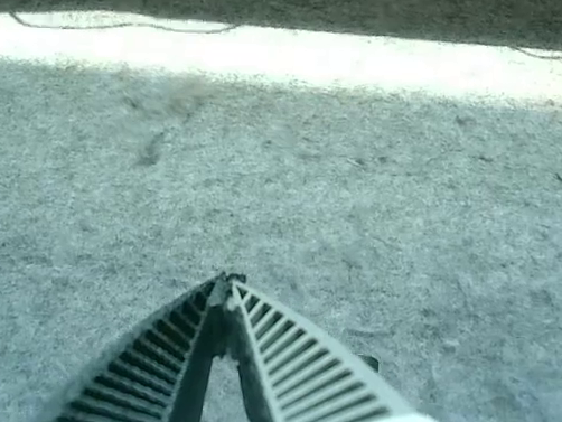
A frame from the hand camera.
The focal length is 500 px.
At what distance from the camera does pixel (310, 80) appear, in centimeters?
~33.0 centimeters
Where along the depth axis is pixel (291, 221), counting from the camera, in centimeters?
~26.8 centimeters
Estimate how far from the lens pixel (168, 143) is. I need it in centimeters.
~29.0 centimeters
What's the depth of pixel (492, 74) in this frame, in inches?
~13.6 inches
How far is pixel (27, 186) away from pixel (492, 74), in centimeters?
~29.8 centimeters
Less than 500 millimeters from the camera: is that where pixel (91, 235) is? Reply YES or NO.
YES
